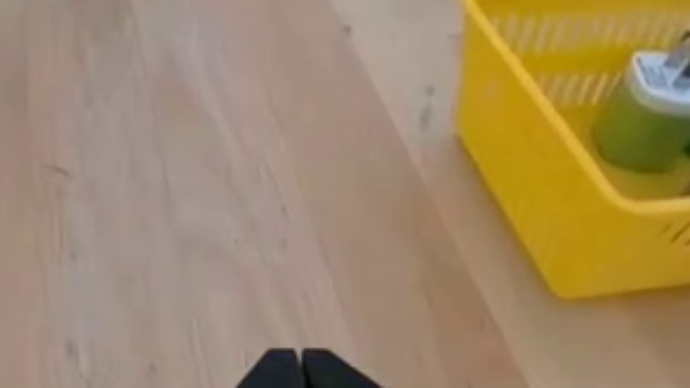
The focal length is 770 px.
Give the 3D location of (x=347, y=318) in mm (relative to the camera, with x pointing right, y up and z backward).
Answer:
(0, -39, -239)

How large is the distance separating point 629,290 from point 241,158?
140 millimetres

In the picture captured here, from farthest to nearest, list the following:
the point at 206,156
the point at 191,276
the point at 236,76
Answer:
the point at 236,76 → the point at 206,156 → the point at 191,276

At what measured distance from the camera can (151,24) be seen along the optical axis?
1.079 ft

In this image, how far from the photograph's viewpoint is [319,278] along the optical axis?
0.813 ft

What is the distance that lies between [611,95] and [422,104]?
0.230 feet

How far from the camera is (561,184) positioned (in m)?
0.24

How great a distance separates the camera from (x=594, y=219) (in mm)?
231

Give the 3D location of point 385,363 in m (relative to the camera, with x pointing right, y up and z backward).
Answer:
(0.011, -0.051, -0.230)

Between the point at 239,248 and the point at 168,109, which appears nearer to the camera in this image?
the point at 239,248

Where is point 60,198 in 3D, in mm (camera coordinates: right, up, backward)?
(-97, -1, -249)

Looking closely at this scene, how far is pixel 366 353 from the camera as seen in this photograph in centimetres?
23.1

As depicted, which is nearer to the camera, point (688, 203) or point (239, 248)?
point (688, 203)

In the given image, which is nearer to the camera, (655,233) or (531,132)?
(655,233)

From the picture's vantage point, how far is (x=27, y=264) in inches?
8.93

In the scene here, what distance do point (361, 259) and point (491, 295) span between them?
0.04 meters

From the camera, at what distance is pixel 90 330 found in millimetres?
215

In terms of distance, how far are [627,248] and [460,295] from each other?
0.05 metres

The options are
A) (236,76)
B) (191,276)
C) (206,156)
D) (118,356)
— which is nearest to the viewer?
(118,356)

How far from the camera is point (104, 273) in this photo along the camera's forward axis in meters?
0.23

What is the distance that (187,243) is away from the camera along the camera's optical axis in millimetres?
247

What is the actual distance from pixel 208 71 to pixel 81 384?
6.02 inches

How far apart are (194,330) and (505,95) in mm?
128
